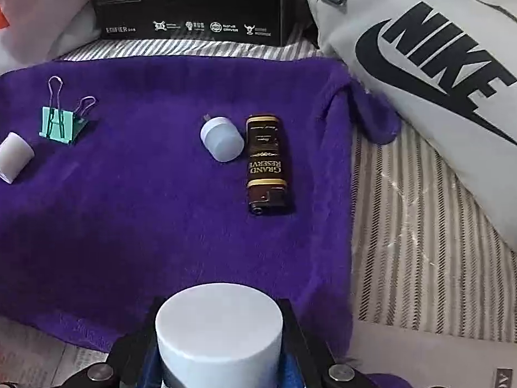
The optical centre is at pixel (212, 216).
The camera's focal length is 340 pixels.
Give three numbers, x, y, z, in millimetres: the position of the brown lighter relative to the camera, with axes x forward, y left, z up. [204, -28, 32]
